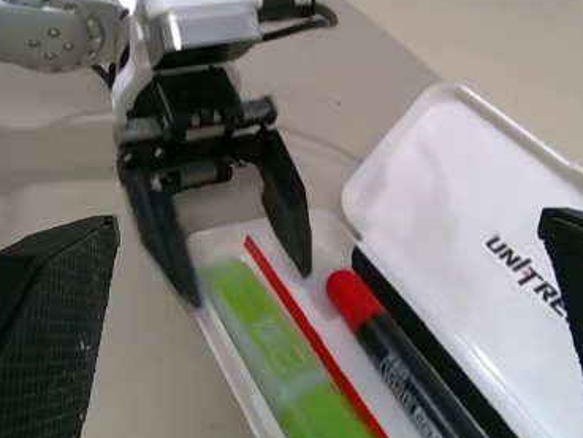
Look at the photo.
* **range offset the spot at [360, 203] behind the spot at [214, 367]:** 6.4 centimetres
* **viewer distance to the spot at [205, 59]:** 26.5 centimetres
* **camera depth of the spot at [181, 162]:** 29.7 centimetres
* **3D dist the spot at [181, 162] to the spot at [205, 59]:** 5.4 centimetres
